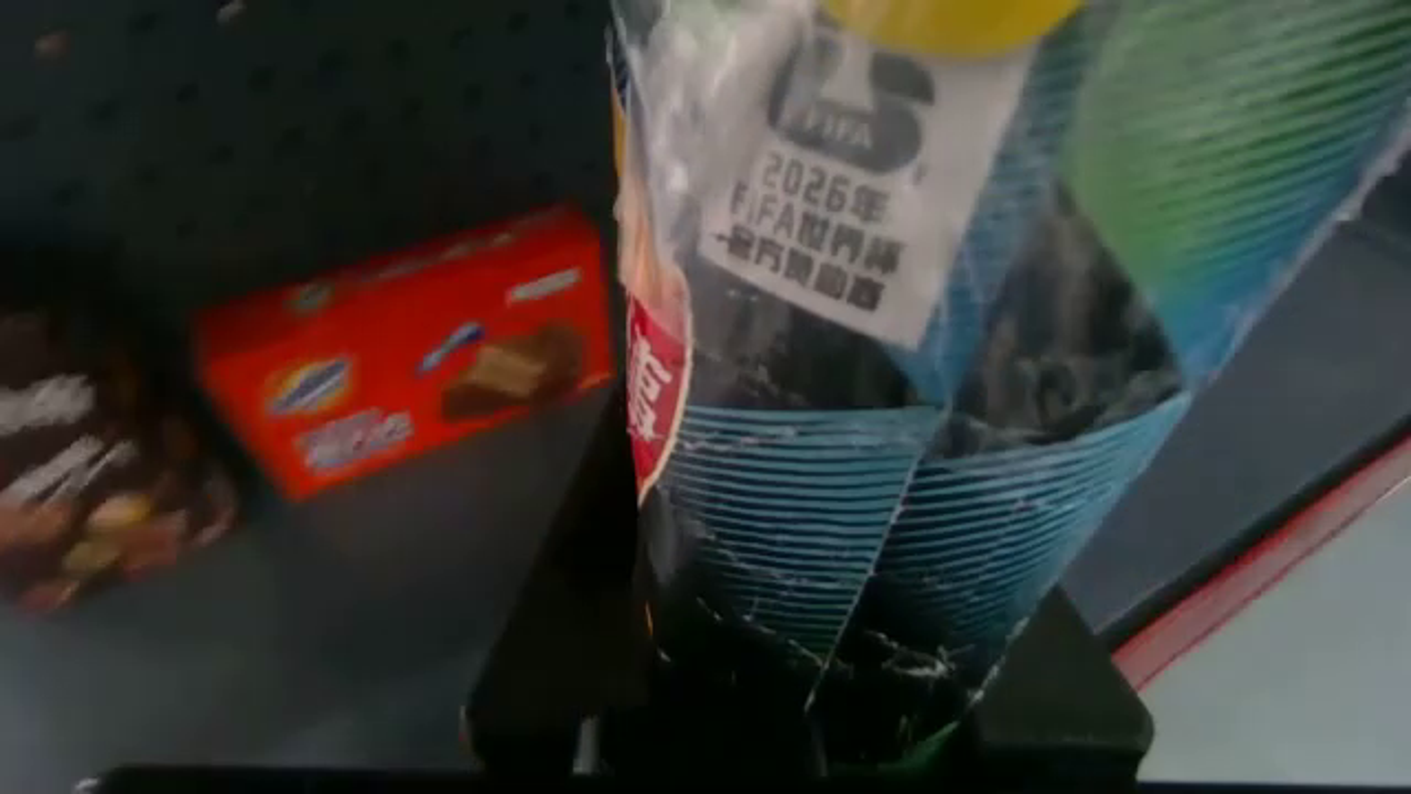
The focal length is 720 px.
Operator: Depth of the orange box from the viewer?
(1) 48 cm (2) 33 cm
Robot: (2)
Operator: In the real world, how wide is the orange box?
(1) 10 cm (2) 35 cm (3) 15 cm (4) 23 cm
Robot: (1)
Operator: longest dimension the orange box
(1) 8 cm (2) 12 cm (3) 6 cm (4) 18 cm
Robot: (4)
